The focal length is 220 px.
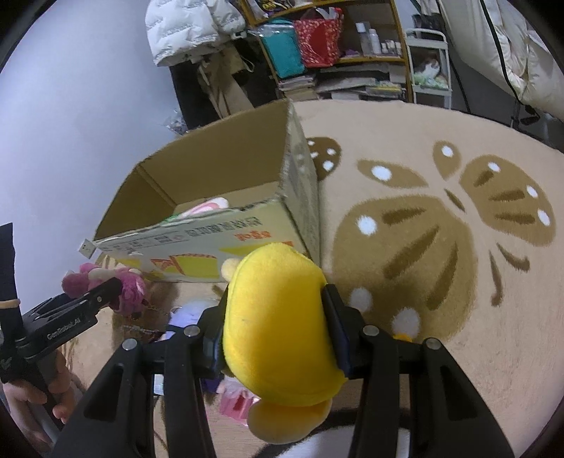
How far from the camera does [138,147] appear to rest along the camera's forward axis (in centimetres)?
96.4

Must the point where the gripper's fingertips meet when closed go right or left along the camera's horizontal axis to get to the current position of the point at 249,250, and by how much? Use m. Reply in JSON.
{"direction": "left", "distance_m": 0.025}

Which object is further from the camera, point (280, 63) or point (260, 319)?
point (280, 63)

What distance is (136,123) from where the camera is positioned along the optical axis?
90.0 centimetres

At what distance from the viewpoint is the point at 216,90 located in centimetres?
94.5

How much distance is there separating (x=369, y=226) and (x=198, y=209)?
18.1 centimetres

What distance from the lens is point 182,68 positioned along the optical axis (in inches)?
30.84

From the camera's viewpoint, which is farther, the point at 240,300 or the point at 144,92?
the point at 144,92

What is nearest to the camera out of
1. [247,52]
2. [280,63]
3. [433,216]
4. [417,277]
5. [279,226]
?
[279,226]

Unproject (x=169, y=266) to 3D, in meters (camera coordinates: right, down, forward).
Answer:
(-0.115, 0.033, 0.202)

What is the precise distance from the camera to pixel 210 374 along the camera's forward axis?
0.201 ft

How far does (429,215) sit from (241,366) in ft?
0.713

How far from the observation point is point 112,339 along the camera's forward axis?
223mm

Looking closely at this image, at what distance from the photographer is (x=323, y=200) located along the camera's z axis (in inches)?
9.62

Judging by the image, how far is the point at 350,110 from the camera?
0.373 meters

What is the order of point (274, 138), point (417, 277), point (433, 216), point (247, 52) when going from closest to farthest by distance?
point (417, 277)
point (433, 216)
point (274, 138)
point (247, 52)

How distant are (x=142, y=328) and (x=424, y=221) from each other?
356 millimetres

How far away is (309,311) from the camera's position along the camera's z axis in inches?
3.59

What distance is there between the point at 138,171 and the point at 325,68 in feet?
3.369

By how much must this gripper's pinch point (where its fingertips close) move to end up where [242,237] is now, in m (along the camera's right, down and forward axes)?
(-0.027, -0.034, 0.014)

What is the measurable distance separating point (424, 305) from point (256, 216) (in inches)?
5.96

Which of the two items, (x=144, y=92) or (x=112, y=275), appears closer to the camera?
(x=112, y=275)

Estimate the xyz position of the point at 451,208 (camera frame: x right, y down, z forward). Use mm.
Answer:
(183, -27, 180)

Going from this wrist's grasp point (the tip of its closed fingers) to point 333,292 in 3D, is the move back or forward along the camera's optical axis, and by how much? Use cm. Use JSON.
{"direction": "back", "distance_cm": 2.8}

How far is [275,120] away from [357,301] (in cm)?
19.4

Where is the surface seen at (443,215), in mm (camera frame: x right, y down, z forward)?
(170, -19, 180)

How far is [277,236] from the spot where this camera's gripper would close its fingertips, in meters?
0.037
